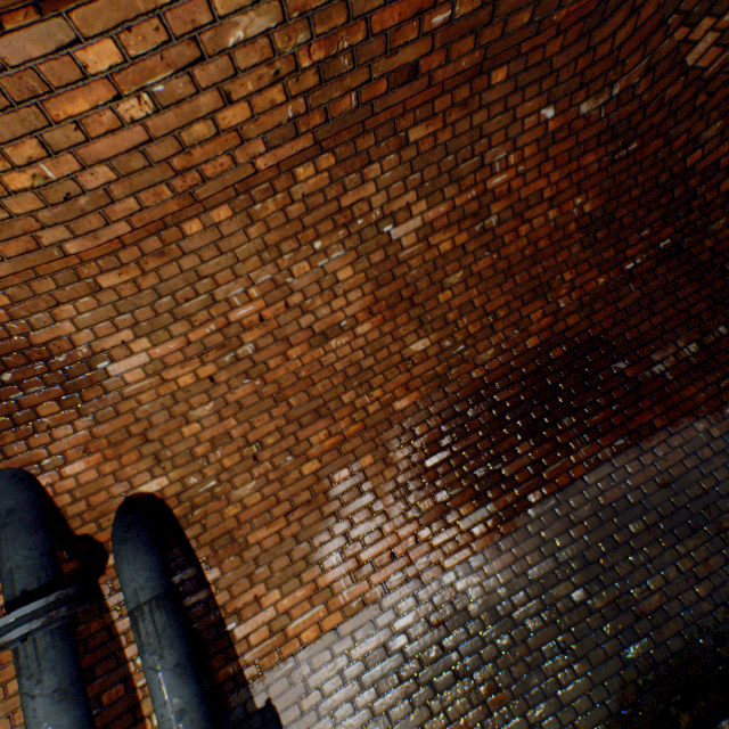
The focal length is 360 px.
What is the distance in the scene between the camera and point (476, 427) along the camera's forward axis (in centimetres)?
316

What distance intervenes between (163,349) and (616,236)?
12.5 feet

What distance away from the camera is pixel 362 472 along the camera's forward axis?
310 cm

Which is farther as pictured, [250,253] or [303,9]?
[250,253]

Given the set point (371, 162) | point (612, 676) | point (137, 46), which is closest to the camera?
point (137, 46)

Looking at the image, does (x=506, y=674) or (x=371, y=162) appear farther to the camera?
(x=506, y=674)

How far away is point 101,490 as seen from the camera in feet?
8.64

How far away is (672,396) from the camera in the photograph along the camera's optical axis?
3.15 m

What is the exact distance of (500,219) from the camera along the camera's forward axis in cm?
289

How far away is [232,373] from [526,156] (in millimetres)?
2716

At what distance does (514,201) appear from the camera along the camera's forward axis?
9.37 feet

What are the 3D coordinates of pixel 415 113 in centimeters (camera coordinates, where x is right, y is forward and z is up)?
(30, 218, 150)

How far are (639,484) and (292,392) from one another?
9.63ft

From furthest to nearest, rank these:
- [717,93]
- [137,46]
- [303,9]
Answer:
1. [717,93]
2. [303,9]
3. [137,46]

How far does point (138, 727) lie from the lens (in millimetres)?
2488

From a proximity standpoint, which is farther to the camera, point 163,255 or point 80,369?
point 80,369

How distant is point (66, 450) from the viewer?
2.47 meters

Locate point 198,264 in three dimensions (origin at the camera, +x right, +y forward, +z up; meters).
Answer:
(-1.02, 2.25, 0.62)

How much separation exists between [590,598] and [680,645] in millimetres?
643

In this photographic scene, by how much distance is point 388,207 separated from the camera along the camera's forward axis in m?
2.53

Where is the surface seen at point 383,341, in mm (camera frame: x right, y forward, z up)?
(155, 3000, 192)

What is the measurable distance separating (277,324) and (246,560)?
6.24 ft

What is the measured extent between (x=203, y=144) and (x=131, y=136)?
283 millimetres
